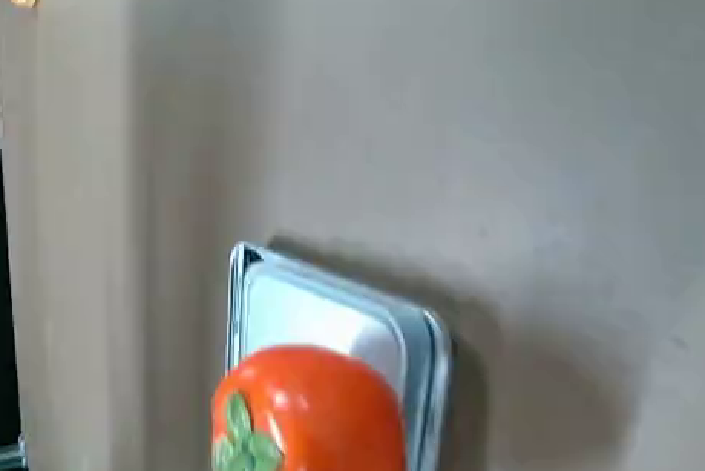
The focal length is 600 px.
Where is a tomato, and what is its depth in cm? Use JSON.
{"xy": [308, 439], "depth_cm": 20.7}
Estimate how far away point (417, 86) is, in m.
0.272
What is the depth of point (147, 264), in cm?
57.1
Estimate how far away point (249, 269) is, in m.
0.344
